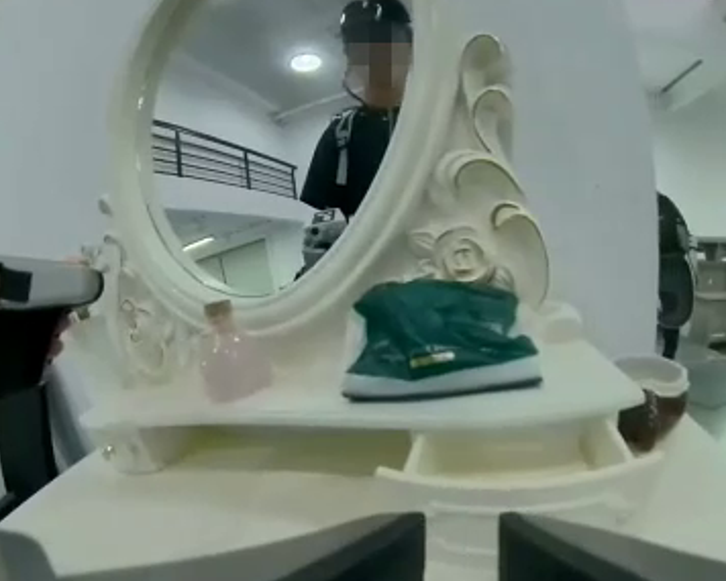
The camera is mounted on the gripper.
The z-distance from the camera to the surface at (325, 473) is 11.5 inches.
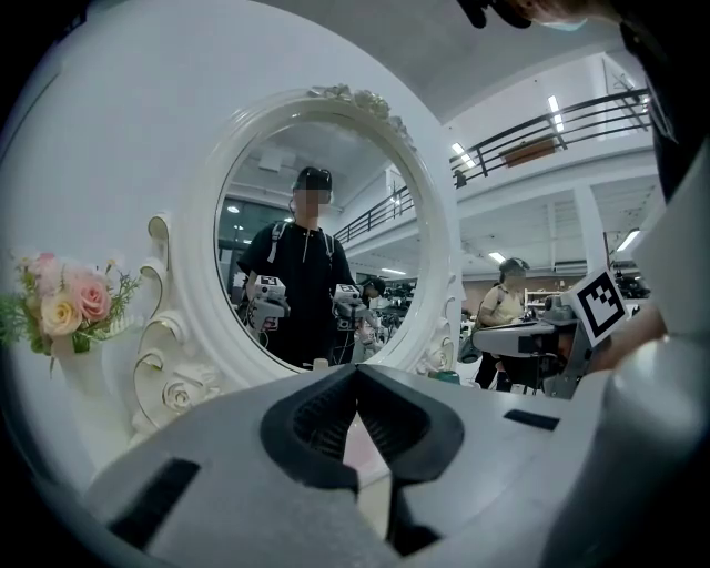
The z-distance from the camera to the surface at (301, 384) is 3.0 inches.
